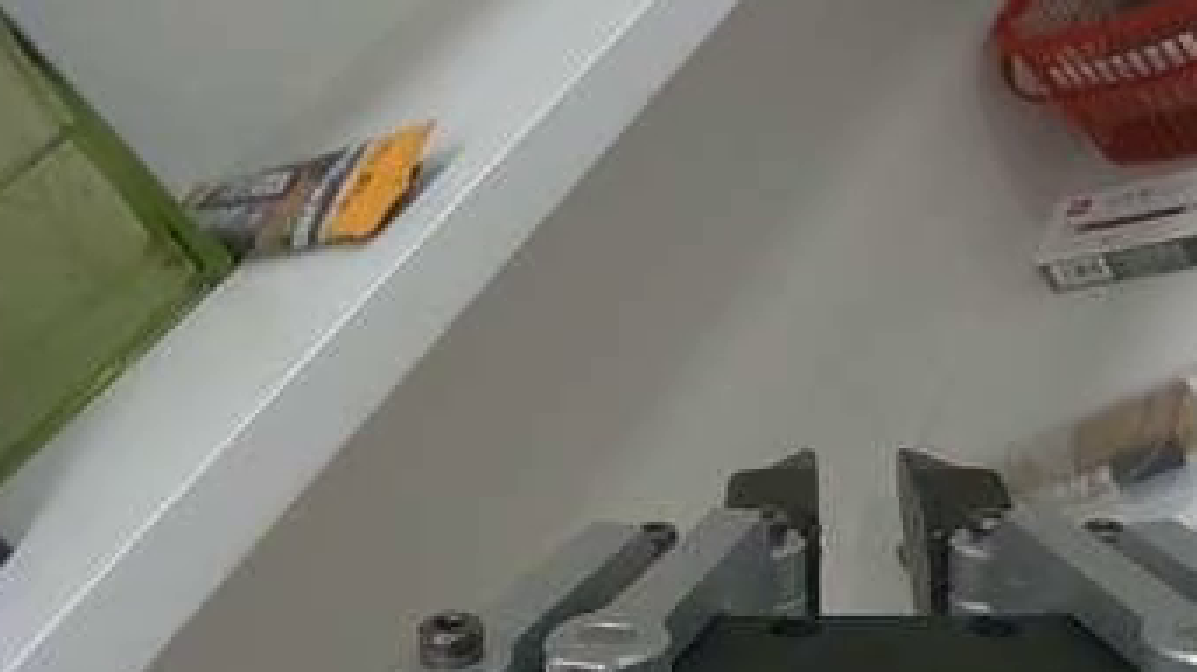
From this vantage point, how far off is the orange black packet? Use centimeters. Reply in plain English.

The distance from the camera to the orange black packet comes out to 32.5 cm.

